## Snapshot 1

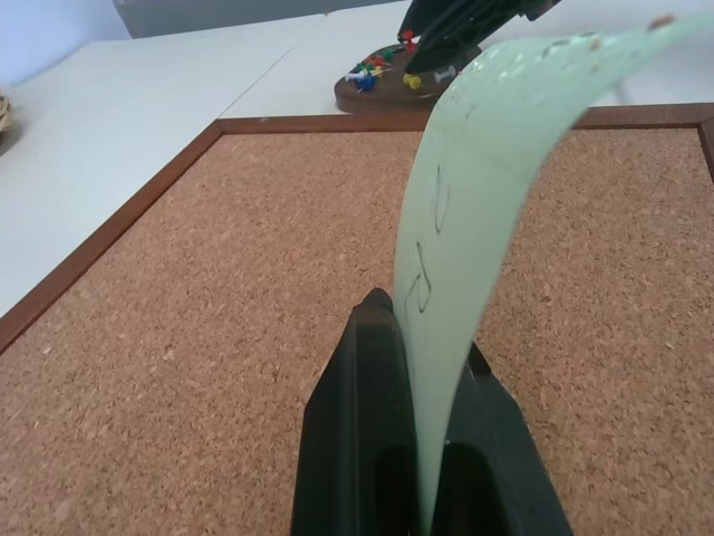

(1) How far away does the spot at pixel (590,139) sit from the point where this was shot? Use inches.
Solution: Somewhere near 8.0 inches.
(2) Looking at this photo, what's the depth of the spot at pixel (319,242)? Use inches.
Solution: It's about 7.4 inches away.
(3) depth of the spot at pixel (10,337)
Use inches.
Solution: 7.2 inches from the camera.
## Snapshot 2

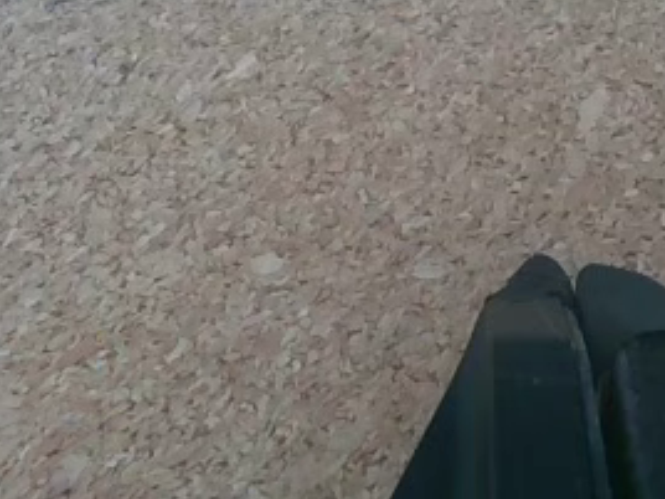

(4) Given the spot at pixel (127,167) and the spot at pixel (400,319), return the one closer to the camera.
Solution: That would be the spot at pixel (400,319).
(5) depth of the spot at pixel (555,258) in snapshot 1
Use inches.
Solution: Looks like 6.1 inches.
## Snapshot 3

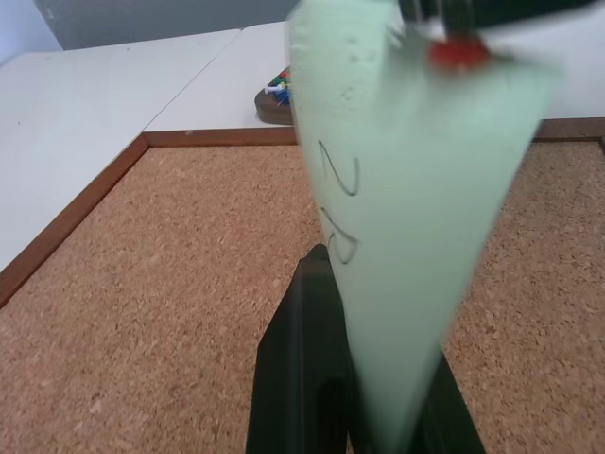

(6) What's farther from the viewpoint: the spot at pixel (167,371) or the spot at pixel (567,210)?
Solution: The spot at pixel (567,210) sits farther back.
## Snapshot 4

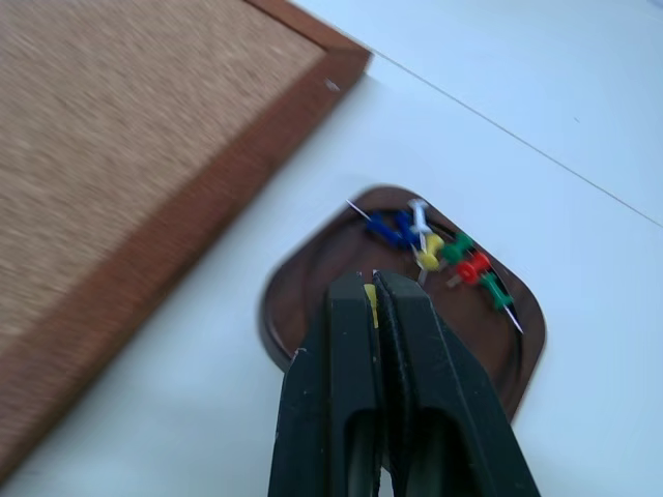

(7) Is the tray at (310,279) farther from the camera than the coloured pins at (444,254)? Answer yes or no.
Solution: no
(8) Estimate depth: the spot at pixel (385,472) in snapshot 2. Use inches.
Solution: Roughly 3.8 inches.
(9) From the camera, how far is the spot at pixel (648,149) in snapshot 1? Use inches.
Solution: It's 7.4 inches away.
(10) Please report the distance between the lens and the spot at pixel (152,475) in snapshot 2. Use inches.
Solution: Close to 4.0 inches.
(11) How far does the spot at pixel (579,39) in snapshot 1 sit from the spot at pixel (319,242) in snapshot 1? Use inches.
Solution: roughly 5.2 inches
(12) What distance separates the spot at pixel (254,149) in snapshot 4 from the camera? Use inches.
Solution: 6.2 inches from the camera.
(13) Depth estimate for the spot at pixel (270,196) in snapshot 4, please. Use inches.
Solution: The depth is 6.1 inches.
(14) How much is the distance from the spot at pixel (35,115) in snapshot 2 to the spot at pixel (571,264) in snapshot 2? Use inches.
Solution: Close to 3.0 inches.
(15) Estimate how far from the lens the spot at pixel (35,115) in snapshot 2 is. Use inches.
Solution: Roughly 5.5 inches from the viewpoint.
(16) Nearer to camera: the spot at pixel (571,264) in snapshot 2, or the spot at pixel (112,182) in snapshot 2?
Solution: The spot at pixel (571,264) in snapshot 2 is closer.
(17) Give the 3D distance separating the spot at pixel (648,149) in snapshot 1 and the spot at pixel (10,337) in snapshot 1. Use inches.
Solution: ~11.2 inches
